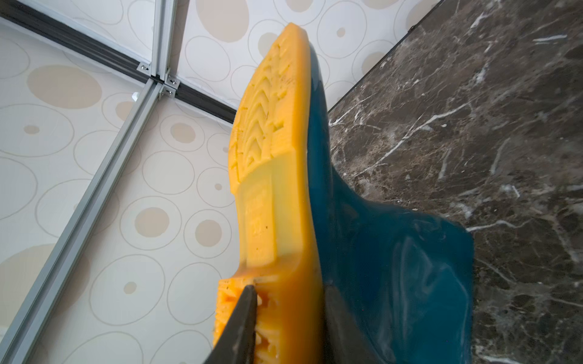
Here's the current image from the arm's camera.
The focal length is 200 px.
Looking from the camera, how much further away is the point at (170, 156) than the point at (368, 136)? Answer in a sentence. The depth gap between the point at (368, 136) and the farther point at (170, 156) is 66 mm.
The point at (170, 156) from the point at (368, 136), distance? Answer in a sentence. As the crow flies, the point at (170, 156) to the point at (368, 136) is 447 mm.
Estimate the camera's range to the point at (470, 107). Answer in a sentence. The depth at the point at (470, 107) is 273 mm.
